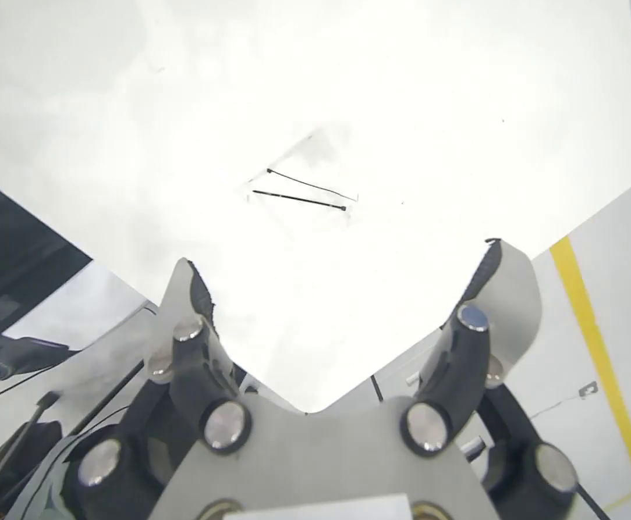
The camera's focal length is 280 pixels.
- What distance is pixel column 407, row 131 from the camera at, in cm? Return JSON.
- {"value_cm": 25.9}
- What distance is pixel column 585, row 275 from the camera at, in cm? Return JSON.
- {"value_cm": 117.9}
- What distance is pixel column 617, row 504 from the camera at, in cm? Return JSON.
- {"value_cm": 221.5}
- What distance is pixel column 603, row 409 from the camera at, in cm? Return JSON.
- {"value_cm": 162.8}
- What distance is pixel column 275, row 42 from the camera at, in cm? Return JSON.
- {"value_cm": 22.1}
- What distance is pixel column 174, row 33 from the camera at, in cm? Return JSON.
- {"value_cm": 21.3}
